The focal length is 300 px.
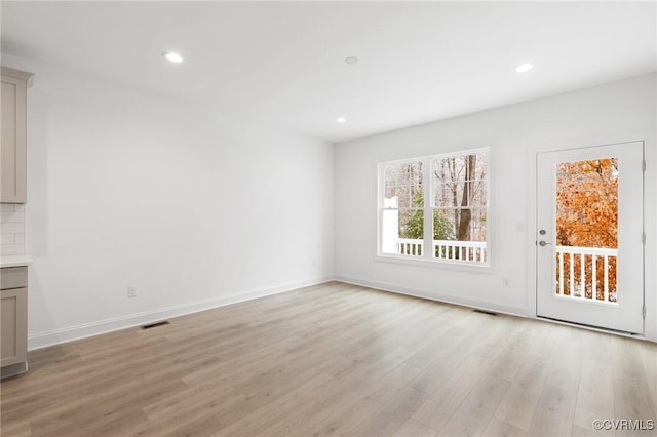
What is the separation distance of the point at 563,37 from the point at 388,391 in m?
3.19

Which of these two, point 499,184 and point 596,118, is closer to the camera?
point 596,118

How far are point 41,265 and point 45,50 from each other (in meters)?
2.02

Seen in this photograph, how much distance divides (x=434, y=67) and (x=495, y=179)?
6.41ft

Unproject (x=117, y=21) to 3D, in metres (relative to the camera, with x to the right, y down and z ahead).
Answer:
(-1.63, -1.53, 2.31)

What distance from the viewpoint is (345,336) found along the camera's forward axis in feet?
10.6

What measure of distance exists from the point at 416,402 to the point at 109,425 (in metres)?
1.98

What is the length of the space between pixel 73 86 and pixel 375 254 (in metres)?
4.71

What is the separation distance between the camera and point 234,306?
431 centimetres

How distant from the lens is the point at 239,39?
8.33 feet

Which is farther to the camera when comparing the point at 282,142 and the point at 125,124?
the point at 282,142

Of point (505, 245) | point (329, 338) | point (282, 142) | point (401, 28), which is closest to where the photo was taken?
point (401, 28)

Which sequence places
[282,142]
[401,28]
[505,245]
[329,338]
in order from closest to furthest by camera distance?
[401,28] < [329,338] < [505,245] < [282,142]

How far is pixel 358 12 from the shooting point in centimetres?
221

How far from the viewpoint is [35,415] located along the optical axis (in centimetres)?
193

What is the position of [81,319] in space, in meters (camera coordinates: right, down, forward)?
(-2.61, 1.07, 3.16)

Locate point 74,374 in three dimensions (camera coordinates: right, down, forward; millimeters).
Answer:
(-2073, 1277, 2439)

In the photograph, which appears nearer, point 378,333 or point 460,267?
point 378,333

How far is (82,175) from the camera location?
10.4 ft

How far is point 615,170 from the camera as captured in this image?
3.33m

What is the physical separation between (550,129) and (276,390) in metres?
4.22

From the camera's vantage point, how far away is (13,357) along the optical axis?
236cm

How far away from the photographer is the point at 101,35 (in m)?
2.49
